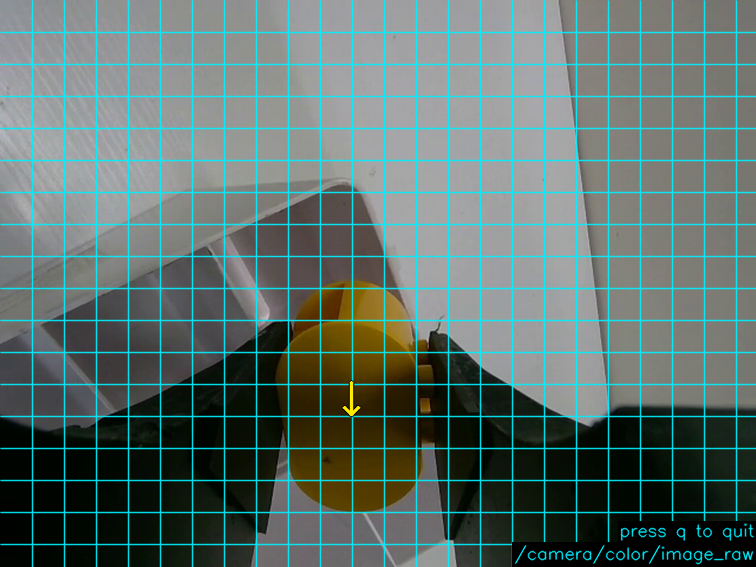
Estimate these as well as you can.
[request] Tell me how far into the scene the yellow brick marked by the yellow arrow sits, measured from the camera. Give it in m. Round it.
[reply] Approximately 0.12 m
